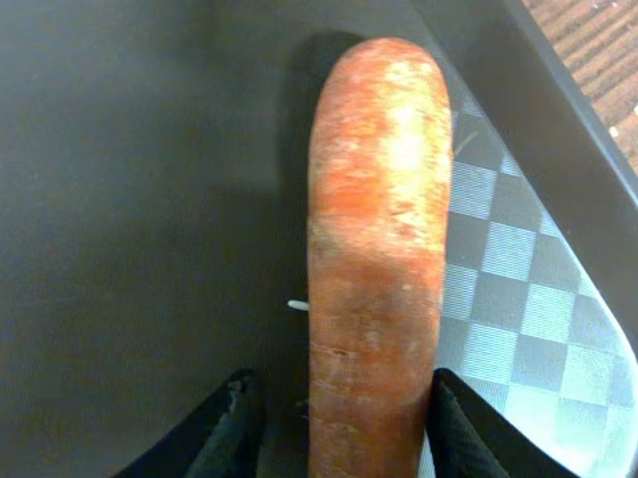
depth reading for the surface at (523, 222):
10.4 cm.
Euclidean distance the surface at (523, 222) to the surface at (620, 211):
2.0 cm.
the surface at (55, 129) / the surface at (214, 80) distance:
4.0 cm.
the surface at (214, 80) observed depth:
10.7 cm.
real distance the surface at (283, 420) to the surface at (411, 343):
4.0 cm.
distance from camera to the surface at (620, 211):
9.2 cm.
the surface at (411, 343) depth value:
7.9 cm.
